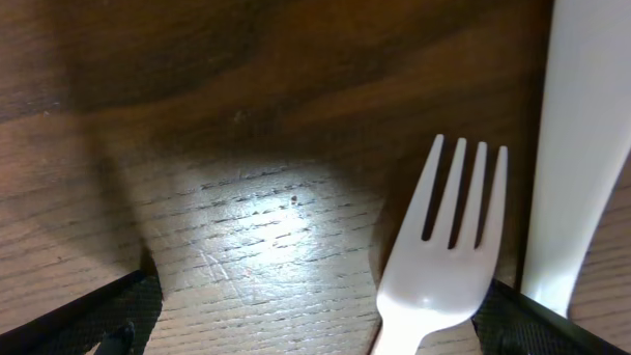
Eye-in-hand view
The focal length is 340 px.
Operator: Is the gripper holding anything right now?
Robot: No, its black fingers are wide apart and nothing is clamped between them.
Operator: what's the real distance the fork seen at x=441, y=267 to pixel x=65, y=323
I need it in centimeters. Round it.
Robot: ~8 centimeters
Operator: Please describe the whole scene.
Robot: A pale, shiny fork lies on a dark brown wooden surface with visible grain, and a long, flat, pale object lies to its right. Light reflects off the wood near the middle, and shadows fall across it. Parts of the black gripper fingers show at the lower left and lower right.
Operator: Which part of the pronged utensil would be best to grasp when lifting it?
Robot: The handle, away from the prongs.
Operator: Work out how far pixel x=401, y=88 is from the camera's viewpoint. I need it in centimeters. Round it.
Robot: ~7 centimeters
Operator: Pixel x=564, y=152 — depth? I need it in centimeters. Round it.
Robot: ~7 centimeters
